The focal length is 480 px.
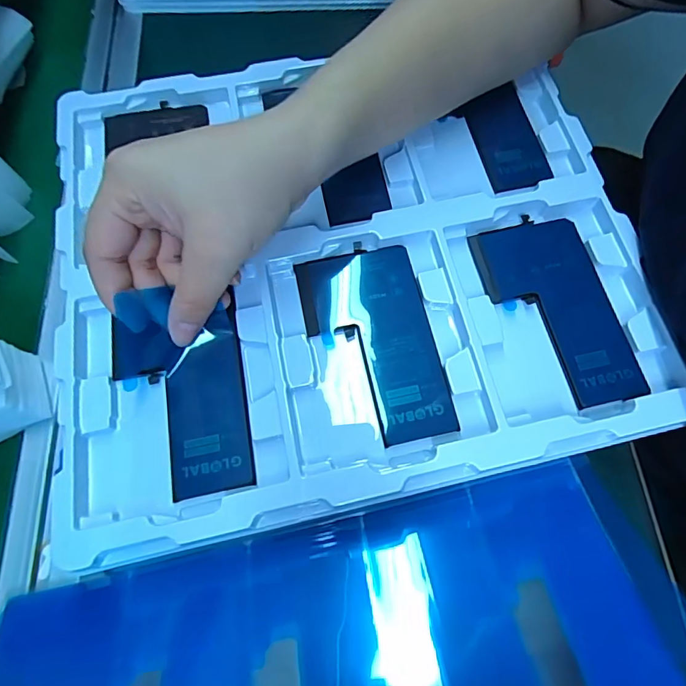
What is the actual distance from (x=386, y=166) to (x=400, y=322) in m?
0.106

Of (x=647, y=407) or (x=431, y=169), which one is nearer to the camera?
(x=647, y=407)

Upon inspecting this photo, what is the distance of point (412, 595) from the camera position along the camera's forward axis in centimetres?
23.5

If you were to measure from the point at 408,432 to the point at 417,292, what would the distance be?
77 millimetres

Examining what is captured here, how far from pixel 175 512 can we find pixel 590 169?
297mm

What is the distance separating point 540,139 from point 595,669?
287mm

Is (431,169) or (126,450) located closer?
(126,450)

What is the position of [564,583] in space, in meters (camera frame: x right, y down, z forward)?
(0.107, 0.115, 0.230)

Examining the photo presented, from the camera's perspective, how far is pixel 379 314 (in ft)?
0.850

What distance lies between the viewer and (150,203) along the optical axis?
8.26 inches

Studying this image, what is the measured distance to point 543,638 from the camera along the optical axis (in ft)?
0.720

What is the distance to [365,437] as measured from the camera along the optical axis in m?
0.245

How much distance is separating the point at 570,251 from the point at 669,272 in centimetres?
5.5

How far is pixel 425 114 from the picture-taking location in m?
0.264

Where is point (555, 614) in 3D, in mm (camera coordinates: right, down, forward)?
(99, 126, 224)

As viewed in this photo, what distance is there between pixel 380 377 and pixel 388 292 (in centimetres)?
4.9

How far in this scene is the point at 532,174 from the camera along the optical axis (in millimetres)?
283

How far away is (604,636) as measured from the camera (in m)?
0.216

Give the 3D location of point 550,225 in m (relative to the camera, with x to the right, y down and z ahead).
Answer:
(0.124, -0.070, 0.274)

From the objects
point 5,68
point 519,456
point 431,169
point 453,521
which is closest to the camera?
point 519,456

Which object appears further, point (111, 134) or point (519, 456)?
point (111, 134)

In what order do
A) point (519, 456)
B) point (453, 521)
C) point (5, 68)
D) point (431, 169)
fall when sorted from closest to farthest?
point (519, 456)
point (453, 521)
point (431, 169)
point (5, 68)

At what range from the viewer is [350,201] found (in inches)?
10.90
